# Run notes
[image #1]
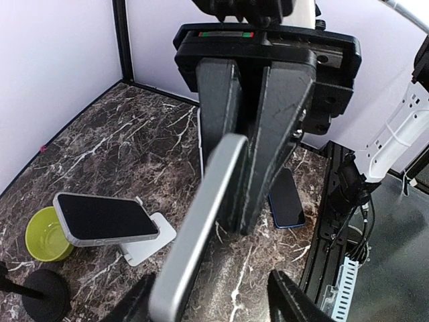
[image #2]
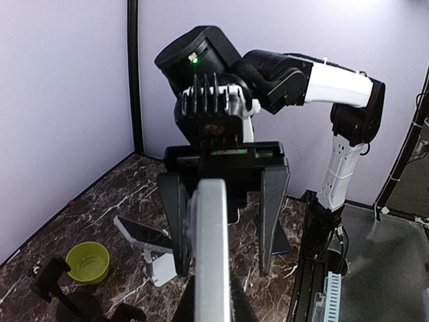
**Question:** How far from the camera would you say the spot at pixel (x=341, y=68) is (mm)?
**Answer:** 296mm.

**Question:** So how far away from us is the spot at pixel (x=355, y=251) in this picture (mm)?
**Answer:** 553mm.

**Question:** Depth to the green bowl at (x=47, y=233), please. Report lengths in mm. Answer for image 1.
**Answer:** 378mm.

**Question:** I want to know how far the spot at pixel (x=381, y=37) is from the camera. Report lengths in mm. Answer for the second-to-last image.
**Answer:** 357mm.

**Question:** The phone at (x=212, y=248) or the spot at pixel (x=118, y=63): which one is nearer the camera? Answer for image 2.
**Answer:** The phone at (x=212, y=248).

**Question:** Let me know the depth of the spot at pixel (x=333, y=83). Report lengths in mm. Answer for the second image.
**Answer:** 271mm.

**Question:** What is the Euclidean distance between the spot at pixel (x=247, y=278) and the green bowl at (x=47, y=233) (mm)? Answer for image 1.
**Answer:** 410mm.

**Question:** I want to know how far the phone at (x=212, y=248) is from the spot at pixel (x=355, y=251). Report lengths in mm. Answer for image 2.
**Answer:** 701mm.

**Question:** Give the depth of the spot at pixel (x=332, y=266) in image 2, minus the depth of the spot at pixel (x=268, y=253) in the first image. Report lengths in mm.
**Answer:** 105mm.

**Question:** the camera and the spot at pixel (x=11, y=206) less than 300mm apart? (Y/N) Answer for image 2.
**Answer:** N.

